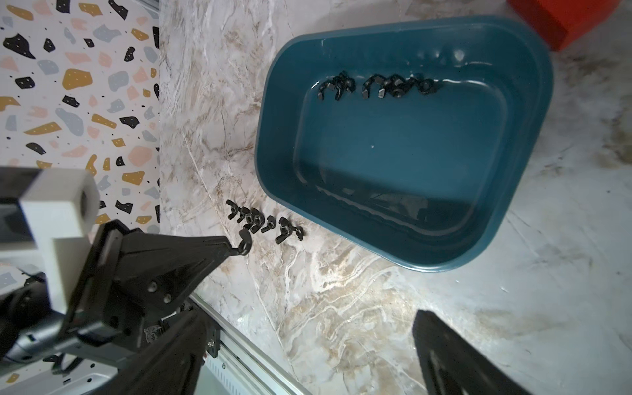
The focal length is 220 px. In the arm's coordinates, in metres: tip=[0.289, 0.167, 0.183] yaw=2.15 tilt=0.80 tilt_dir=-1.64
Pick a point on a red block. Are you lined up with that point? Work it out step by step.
Red block: pixel (560, 19)
Spot straight below the gripper: (394, 264)
Gap right in the image: about 0.091 m
Gap up in the image: about 0.157 m
Image right, in the arm's axes = (cos(yaw), sin(yaw)) = (cos(2.15), sin(2.15)) = (-0.547, 0.837)
Image up, in the arm's axes = (-sin(yaw), cos(yaw)) = (-0.837, -0.547)
Move = gap right * image right + gap up * image up = 0.091 * (-0.547, 0.837) + 0.157 * (-0.837, -0.547) = (-0.181, -0.010) m
Target = tip + move = (0.289, 0.167) + (-0.181, -0.010) = (0.108, 0.157) m
Distance to move = sqrt((-0.181)^2 + (-0.010)^2) = 0.181 m
Lined up (within 0.02 m)? 0.181 >= 0.02, so no
